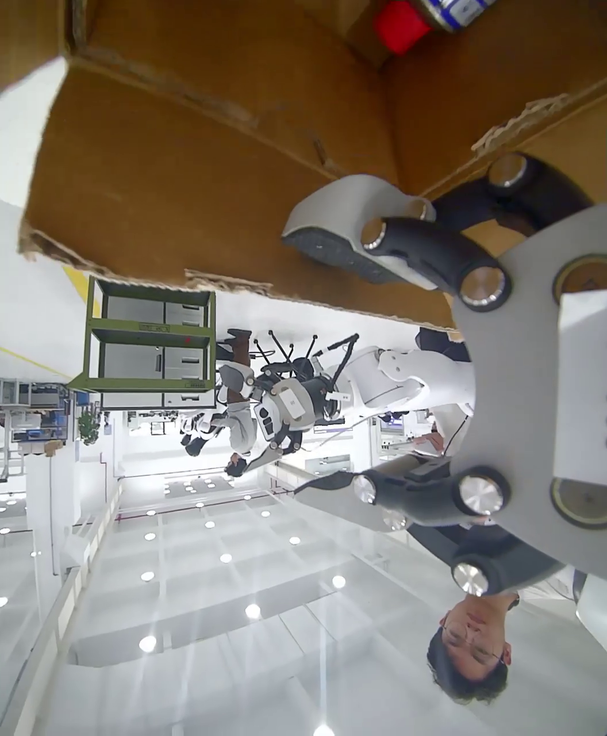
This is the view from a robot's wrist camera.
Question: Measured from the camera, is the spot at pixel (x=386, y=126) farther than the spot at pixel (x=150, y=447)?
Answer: no

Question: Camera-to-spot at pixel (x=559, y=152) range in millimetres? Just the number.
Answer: 137

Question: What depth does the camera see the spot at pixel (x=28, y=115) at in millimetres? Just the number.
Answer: 227

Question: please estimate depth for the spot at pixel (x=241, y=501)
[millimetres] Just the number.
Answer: 7063

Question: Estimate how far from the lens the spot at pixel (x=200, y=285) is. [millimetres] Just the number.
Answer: 106

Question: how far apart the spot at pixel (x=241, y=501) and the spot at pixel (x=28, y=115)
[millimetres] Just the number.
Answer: 7691

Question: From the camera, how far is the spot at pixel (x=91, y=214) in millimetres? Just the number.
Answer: 87

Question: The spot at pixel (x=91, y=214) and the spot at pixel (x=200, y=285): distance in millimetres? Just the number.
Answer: 42

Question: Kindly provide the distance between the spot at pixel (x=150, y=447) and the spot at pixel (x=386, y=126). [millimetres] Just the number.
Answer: 7126

